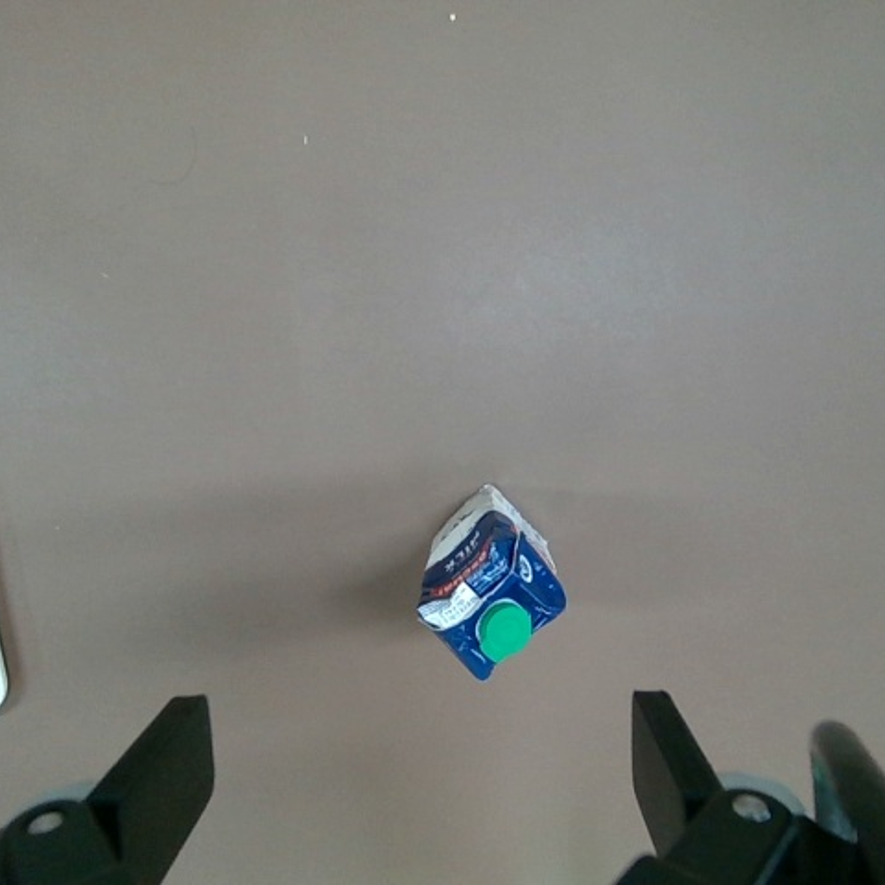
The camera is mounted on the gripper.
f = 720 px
Tell me the gap between the fingertips and the milk @ (491,605). (in millimeters) A rough figure will do. Just the number.
268
